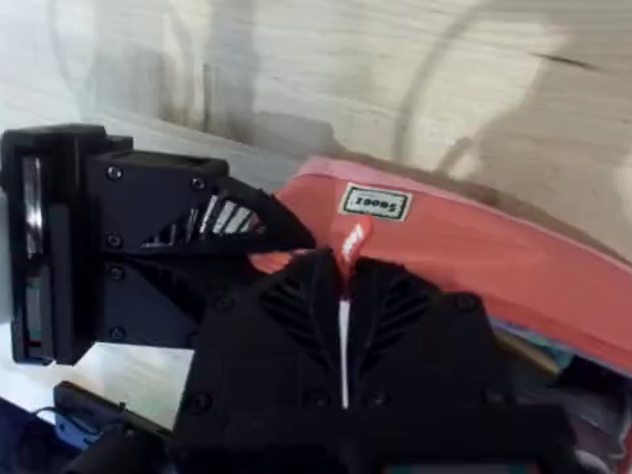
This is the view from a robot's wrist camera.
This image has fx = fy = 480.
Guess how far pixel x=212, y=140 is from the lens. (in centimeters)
around 34.0 centimeters

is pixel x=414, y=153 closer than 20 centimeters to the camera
no

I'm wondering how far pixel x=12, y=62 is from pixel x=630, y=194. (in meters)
around 0.446 meters

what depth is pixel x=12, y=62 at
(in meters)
around 0.391 meters

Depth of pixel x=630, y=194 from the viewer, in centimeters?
around 24.8 centimeters

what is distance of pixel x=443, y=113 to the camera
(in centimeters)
around 27.3 centimeters

